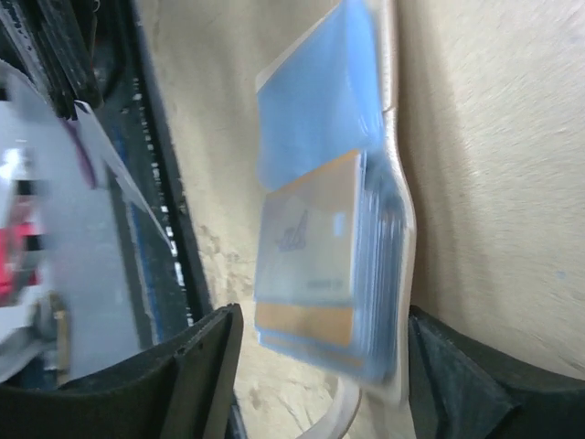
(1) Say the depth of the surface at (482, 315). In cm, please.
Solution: Roughly 13.8 centimetres.
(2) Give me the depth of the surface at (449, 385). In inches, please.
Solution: It's roughly 3.3 inches from the lens.
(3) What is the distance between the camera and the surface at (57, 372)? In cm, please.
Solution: About 66.0 centimetres from the camera.
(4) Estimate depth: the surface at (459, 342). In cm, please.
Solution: That's 9.4 centimetres.
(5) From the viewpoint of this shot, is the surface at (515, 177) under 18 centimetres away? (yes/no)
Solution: Yes.
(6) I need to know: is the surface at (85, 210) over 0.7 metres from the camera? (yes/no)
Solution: No.
